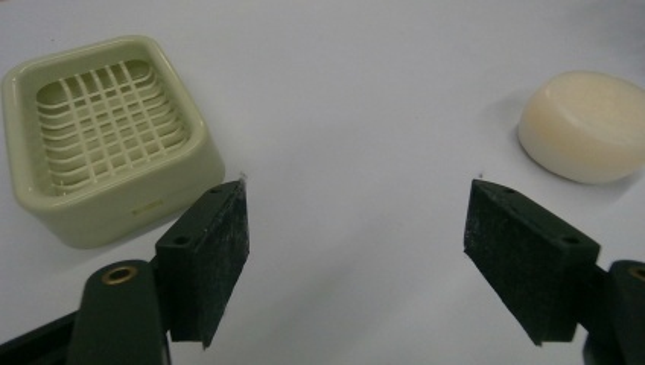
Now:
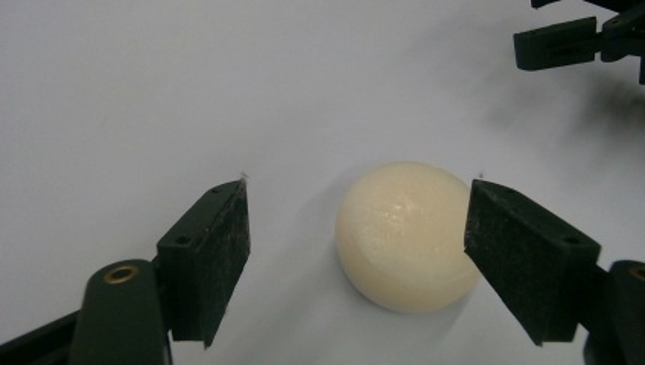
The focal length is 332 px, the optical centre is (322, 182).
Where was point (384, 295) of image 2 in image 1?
[567, 157]
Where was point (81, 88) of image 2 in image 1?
[294, 15]
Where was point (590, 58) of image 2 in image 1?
moved
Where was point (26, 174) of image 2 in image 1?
[268, 62]
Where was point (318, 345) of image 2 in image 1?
hidden
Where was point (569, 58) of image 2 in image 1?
moved
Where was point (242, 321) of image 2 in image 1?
[443, 168]
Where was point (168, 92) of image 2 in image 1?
[359, 23]
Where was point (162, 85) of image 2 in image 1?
[353, 19]
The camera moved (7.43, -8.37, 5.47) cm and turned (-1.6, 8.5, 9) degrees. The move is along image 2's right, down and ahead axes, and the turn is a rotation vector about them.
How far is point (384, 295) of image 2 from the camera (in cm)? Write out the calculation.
In image 1: (567, 157)
Lens distortion: small
Without the rotation = (567, 157) rotated by (1.6, -8.5, -9) degrees = (492, 119)
Parallax in y = 119 − 295 = -176 px
Pixels from centre = 119 − 182 = -63 px
Depth = (focal length × move down − pixels from centre × move ahead) ÷ parallax = (332 × (-8.37) − (-63) × 5.47) ÷ (-176) = (-2778.84 − (-344.61)) ÷ (-176) = -2434.23 ÷ (-176) = 13.8 cm
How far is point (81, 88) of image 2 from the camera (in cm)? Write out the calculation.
In image 1: (294, 15)
Lens distortion: small
Without the rotation = (294, 15) rotated by (1.6, -8.5, -9) degrees = (215, 9)
Parallax in x = 215 − 81 = 134 px
Pixels from centre = 215 − 322 = -107 px
Depth = (focal length × move right − pixels from centre × move ahead) ÷ parallax = (332 × 7.43 − (-107) × 5.47) ÷ 134 = (2466.76 − (-585.29)) ÷ 134 = 3052.05 ÷ 134 = 22.8 cm
